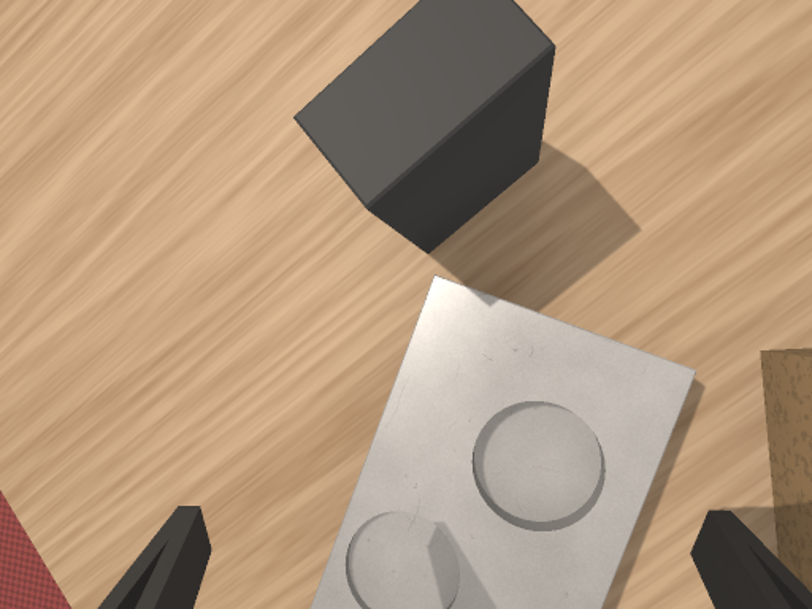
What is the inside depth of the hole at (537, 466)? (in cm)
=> 0.9
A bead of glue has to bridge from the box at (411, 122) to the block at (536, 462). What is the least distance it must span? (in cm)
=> 1.2
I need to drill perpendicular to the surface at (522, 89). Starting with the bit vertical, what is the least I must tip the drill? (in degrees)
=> 90
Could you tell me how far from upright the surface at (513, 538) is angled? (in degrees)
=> 90
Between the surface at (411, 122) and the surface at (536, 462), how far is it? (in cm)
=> 12.9
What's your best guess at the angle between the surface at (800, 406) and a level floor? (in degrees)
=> 90
